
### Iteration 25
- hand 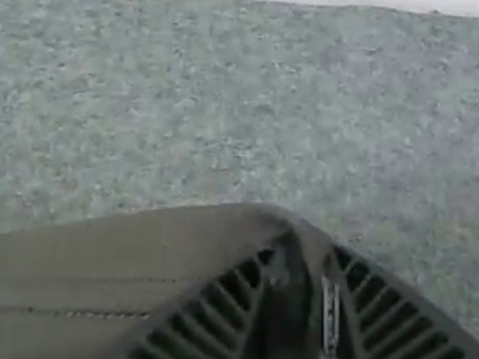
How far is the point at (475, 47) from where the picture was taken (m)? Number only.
0.485
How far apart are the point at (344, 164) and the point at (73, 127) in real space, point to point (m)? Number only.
0.168
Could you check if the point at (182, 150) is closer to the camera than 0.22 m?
no

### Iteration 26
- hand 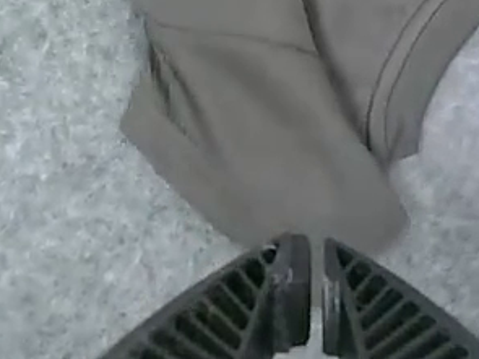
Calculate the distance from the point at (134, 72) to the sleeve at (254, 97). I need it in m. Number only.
0.046
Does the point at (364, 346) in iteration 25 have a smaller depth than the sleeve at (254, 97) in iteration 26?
yes

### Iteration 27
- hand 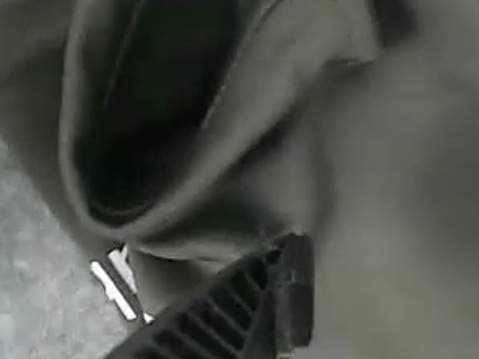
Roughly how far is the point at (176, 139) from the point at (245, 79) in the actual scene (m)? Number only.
0.025
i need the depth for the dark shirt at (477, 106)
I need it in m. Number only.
0.165
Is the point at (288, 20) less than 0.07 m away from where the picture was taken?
no
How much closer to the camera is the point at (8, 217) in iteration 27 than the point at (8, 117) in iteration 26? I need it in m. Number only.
0.070

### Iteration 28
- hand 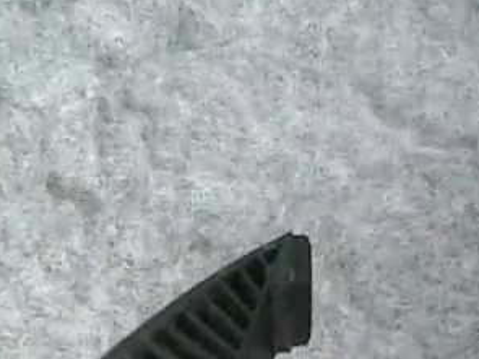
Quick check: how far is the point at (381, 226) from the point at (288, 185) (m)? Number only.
0.031
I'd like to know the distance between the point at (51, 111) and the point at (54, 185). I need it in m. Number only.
0.024

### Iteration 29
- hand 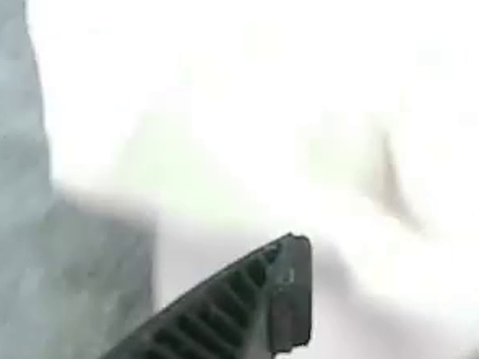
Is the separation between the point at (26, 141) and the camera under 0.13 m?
no
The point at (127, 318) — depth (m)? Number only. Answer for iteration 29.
0.240
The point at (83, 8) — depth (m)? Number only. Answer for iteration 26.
0.280
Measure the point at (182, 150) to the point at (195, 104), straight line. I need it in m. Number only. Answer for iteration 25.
0.034
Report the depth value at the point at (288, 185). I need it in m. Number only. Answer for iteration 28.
0.226
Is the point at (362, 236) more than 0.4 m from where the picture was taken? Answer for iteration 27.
no
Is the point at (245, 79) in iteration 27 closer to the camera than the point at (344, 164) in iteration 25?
yes
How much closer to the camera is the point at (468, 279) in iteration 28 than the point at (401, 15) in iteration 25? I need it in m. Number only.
0.272
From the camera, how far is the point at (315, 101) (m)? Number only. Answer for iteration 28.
0.214
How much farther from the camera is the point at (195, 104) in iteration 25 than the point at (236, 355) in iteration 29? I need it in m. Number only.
0.371
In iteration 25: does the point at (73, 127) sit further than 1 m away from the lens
no
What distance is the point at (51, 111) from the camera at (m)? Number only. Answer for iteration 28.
0.229
